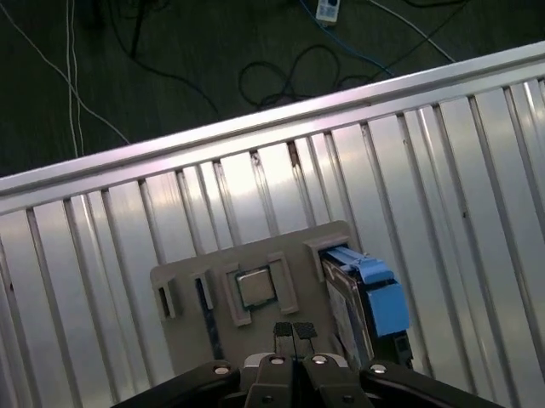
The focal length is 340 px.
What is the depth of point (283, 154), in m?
0.354
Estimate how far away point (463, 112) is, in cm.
35.8
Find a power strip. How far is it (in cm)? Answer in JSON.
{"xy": [328, 20], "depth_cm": 119.5}
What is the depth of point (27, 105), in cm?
119.5
